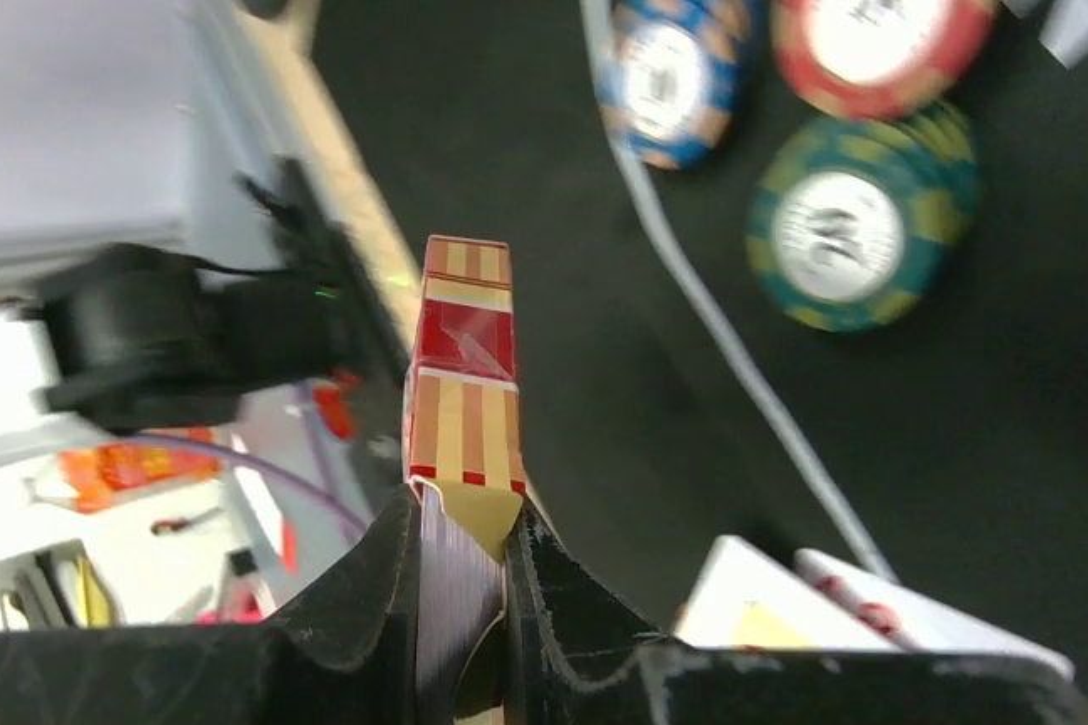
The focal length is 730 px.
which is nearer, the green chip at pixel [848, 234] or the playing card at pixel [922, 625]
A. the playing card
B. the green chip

B

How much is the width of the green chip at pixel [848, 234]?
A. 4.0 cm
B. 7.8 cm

A

